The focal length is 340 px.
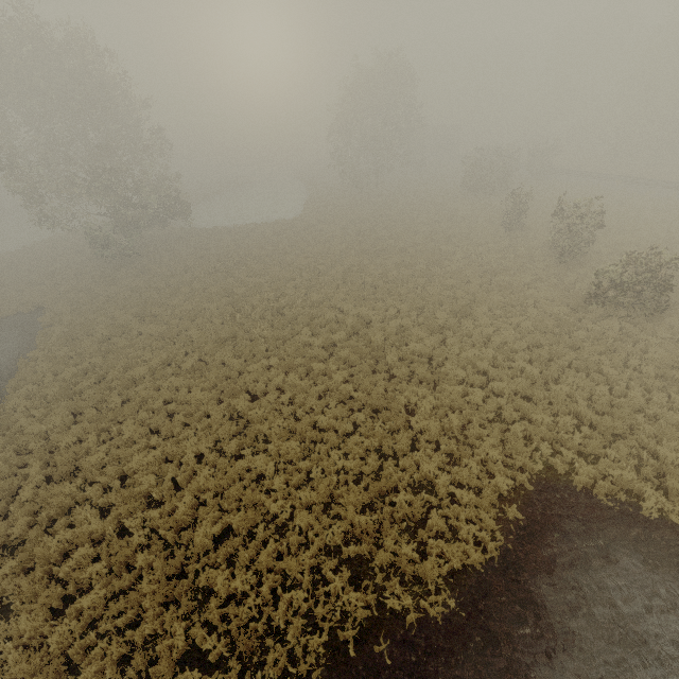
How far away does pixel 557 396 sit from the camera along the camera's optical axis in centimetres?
1207

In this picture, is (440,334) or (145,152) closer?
(440,334)

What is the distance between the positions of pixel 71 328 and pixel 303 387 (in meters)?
16.4

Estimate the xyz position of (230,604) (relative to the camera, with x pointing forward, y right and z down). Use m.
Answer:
(7.91, -2.53, 6.17)

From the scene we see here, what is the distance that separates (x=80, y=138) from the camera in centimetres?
2967

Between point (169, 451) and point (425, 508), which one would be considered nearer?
point (425, 508)

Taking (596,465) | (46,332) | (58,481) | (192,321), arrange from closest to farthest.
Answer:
(596,465)
(58,481)
(192,321)
(46,332)

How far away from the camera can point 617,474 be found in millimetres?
9195

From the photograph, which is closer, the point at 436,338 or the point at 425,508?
the point at 425,508

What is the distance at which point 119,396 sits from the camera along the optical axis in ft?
48.8

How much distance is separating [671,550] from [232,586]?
1043 centimetres

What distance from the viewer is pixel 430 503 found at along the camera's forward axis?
9625 mm

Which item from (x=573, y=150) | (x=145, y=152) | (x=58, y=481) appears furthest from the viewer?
(x=573, y=150)

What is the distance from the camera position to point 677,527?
27.6 feet

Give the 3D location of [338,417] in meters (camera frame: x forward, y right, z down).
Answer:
(12.41, -0.02, 2.85)

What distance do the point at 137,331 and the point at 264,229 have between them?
1930 centimetres

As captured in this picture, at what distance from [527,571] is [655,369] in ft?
30.1

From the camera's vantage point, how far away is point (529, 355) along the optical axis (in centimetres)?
1406
